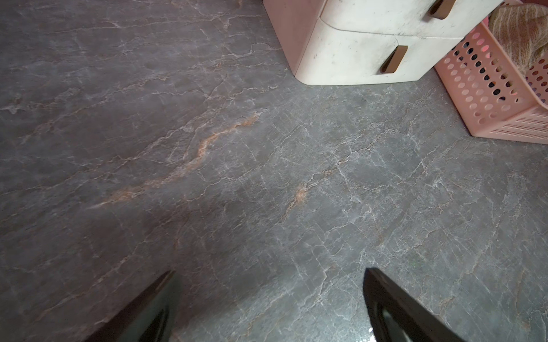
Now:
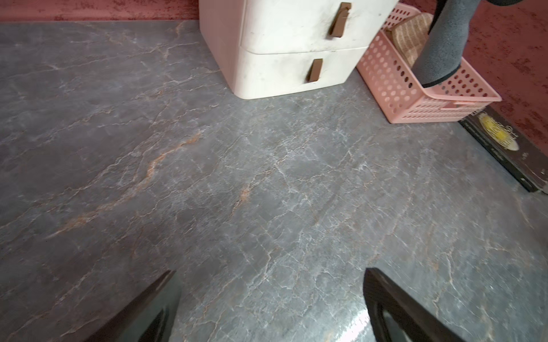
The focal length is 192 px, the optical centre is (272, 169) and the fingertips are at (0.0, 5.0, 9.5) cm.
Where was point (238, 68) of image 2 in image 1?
[309, 45]
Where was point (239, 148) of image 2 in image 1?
[298, 140]
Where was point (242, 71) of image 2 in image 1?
[313, 50]
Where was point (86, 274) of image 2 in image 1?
[126, 257]
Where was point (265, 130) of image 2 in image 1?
[326, 123]
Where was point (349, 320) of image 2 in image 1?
out of view
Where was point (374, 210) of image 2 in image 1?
[449, 240]
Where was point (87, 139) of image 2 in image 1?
[140, 105]
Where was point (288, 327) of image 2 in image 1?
out of view
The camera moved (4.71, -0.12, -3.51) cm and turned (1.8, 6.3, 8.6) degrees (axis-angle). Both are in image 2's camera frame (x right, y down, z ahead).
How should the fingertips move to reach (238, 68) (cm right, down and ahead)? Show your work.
Match in image 1: (309, 45)
Lens distortion: small
With the camera's turn undone = (309, 45) rotated by (-1.8, -6.3, -8.6) degrees = (269, 52)
Parallax in x = 269 - 238 = 31 px
Pixels from centre = 269 - 272 = -3 px
Depth = (focal length · move right - pixels from centre · move ahead) / parallax = (192 · 4.71 - (-3) · (-3.51)) / 31 = (904.32 - 10.53) / 31 = 893.79 / 31 = 28.8 cm
Right of the camera ≈ -5.1 cm
Down from the camera ≈ -14.2 cm
Offset = (right, down, depth) - fingertips = (-5.1, -14.2, 28.8) - (0.0, 5.0, 9.5) = (-5.1, -19.2, 19.3) cm
Between the fingers? no
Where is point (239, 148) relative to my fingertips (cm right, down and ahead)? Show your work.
Match in image 1: (298, 140)
Lens distortion: small
With the camera's turn undone = (298, 140) rotated by (-1.8, -6.3, -8.6) degrees = (273, 144)
Parallax in x = 273 - 239 = 34 px
Pixels from centre = 273 - 272 = 1 px
Depth = (focal length · move right - pixels from centre · move ahead) / parallax = (192 · 4.71 - 1 · (-3.51)) / 34 = (904.32 - (-3.51)) / 34 = 907.83 / 34 = 26.7 cm
Right of the camera ≈ -4.5 cm
Down from the camera ≈ -2.7 cm
Offset = (right, down, depth) - fingertips = (-4.5, -2.7, 26.7) - (0.0, 5.0, 9.5) = (-4.5, -7.7, 17.2) cm
Between the fingers? no
